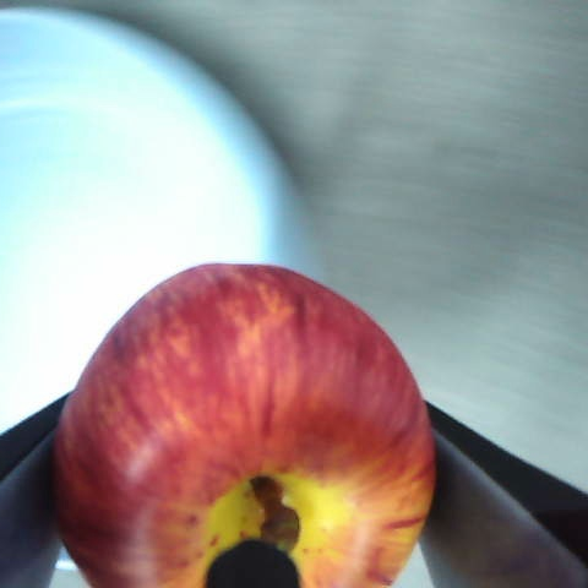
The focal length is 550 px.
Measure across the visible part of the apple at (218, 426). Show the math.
Physical span ≈ 6.4 cm
Opposite edges: (58, 426), (429, 426)
Apparent span = 429 - 58 = 371 px
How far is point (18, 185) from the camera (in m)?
0.219
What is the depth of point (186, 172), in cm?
20.2
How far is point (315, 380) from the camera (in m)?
0.085
